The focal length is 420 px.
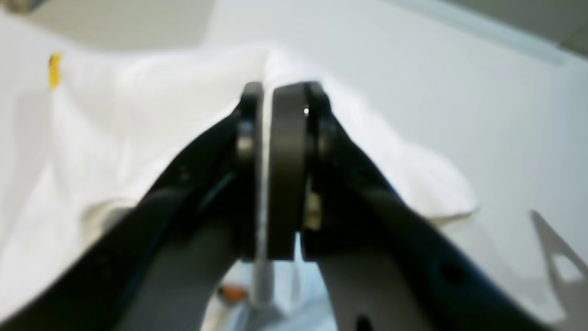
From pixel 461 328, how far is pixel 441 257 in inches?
0.54

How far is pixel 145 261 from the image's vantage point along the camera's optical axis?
64 mm

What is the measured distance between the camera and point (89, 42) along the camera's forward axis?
336 mm

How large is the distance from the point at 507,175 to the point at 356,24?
237 millimetres

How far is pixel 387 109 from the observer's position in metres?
0.427

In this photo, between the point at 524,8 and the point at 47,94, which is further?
the point at 524,8

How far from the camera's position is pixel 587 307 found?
0.378 m

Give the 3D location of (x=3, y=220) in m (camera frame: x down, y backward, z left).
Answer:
(0.032, -0.246, 0.173)

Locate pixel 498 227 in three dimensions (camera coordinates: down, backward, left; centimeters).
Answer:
(5.6, -39.2, -18.8)

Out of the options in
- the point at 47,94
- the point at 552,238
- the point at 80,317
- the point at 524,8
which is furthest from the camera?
the point at 524,8

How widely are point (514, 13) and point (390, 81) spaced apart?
0.308 m

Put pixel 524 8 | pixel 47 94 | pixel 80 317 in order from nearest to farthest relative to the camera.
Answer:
pixel 80 317 < pixel 47 94 < pixel 524 8

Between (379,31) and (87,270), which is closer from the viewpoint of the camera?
(87,270)

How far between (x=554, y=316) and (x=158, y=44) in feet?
1.344

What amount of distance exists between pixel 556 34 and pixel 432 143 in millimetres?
387

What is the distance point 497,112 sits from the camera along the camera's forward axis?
0.494 m

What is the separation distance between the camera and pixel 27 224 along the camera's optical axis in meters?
0.249

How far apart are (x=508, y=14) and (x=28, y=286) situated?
0.675 meters

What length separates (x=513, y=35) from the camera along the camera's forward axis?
622 mm

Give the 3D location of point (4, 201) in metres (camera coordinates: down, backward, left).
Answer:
(0.022, -0.251, 0.177)

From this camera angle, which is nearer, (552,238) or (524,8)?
(552,238)

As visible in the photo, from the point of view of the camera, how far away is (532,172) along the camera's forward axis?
0.455 m

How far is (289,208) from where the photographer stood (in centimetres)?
9.8
